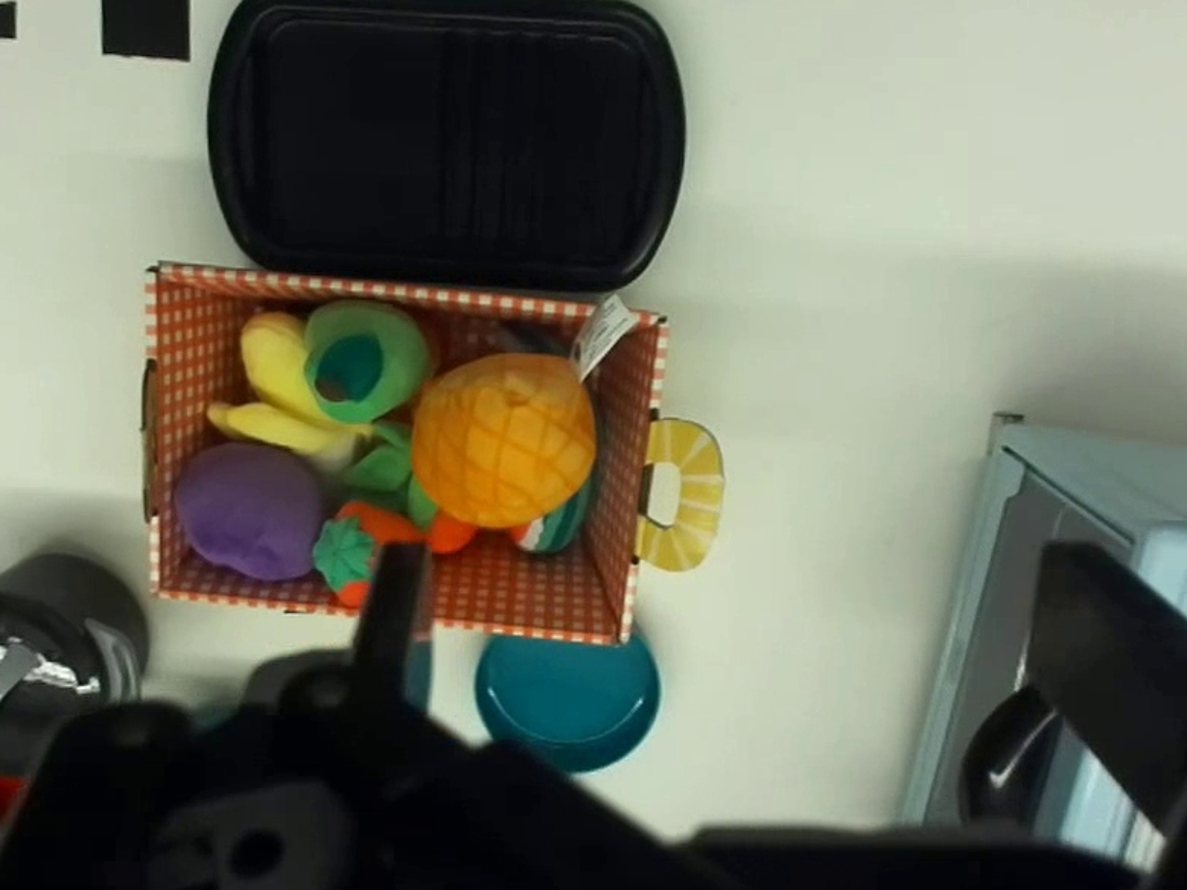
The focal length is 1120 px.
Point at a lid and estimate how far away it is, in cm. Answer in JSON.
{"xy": [448, 133], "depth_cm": 63.0}
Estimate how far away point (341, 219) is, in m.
0.65
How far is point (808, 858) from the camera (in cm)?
9.4
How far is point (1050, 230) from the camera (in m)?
0.63
